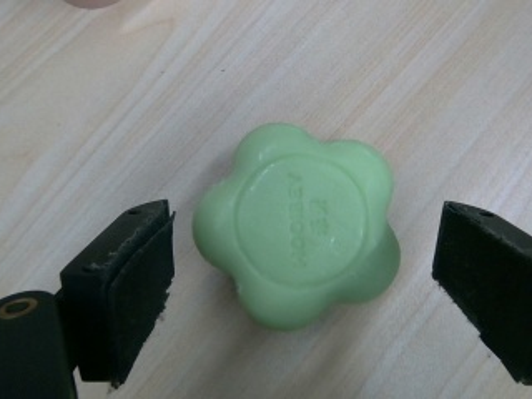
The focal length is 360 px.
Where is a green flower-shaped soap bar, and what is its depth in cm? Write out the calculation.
Position in the image: (293, 231)
Edges: (241, 142), (366, 298)
Apparent span = sqrt((366 - 241)^2 + (298 - 142)^2) = 200 px
Actual span ≈ 5.9 cm
Distance from the camera = focal length * actual span / apparent span = 360 * 5.9 / 200 = 10.6 cm
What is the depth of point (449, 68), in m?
0.149
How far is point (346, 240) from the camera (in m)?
0.102
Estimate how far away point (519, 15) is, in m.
0.152
